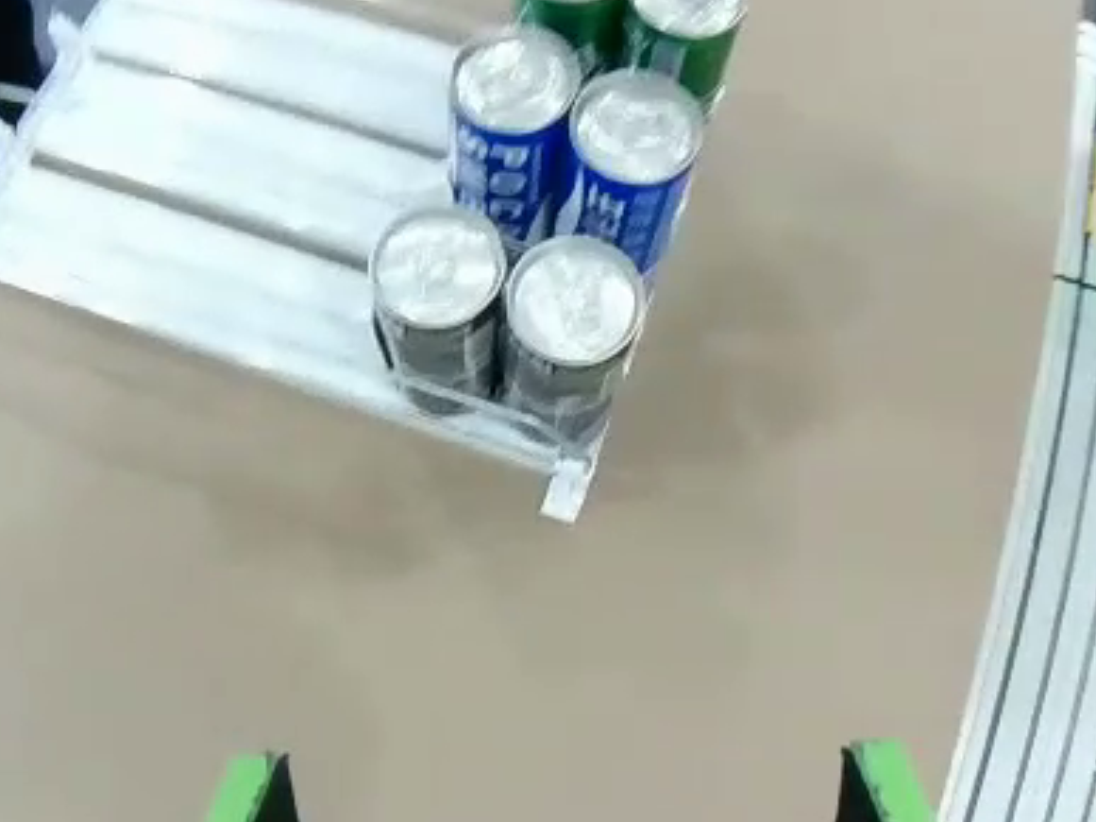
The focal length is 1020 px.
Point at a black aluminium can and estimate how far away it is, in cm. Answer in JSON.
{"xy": [437, 259], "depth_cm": 38.2}
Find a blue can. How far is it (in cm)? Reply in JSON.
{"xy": [638, 123], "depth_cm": 38.6}
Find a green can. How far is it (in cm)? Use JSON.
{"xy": [689, 4], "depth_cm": 40.7}
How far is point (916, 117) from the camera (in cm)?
57.3
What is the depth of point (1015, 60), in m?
0.597
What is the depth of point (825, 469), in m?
0.505
